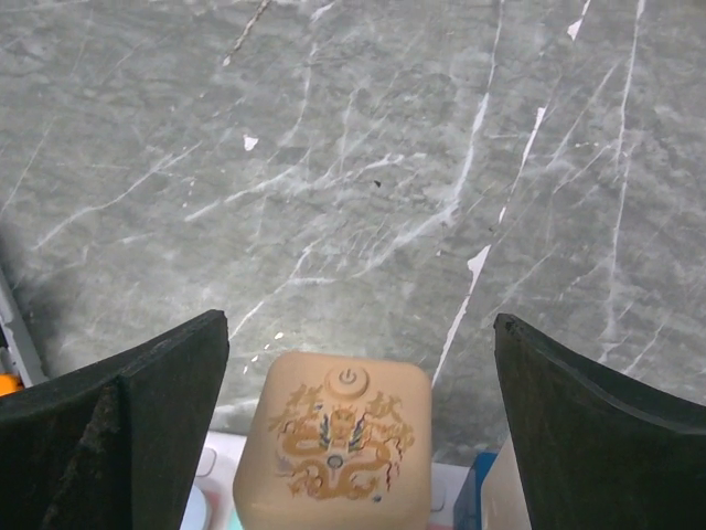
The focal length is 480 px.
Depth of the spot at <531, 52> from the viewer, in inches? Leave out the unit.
14
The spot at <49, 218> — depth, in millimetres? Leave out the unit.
335
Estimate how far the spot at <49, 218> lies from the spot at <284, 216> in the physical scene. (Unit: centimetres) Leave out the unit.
16
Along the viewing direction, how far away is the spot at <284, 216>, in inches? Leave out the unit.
13
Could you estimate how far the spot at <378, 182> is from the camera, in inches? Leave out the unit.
13
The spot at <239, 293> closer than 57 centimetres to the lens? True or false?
true
